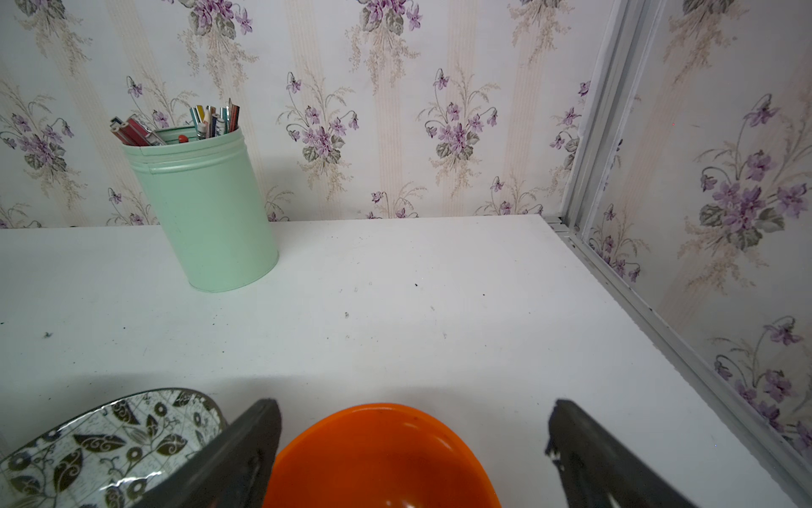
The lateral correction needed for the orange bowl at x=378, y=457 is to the left.
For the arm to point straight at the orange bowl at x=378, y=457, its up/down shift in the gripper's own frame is 3.0 inches down.
